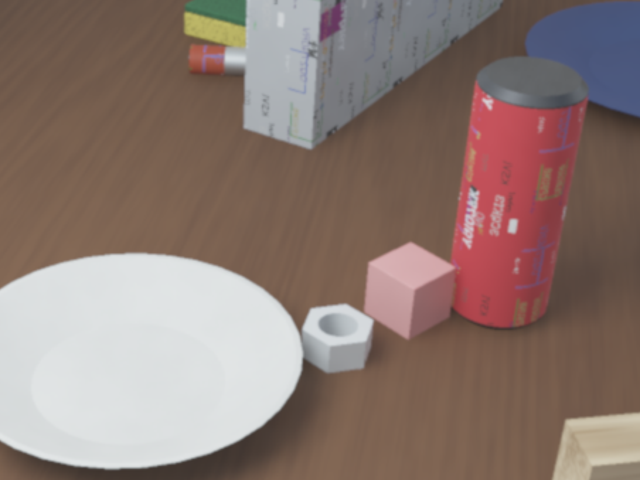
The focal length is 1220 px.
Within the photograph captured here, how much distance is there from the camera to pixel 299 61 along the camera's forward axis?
778 mm

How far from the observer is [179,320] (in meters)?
0.62

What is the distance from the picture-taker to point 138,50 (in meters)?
0.93

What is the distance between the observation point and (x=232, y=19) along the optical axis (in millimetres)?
927

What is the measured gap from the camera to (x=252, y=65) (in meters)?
0.80

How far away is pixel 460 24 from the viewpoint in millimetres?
970

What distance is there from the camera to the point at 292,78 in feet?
2.58

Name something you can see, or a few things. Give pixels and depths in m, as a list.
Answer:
- block [626,472]: 0.504 m

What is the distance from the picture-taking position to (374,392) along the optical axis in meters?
0.59
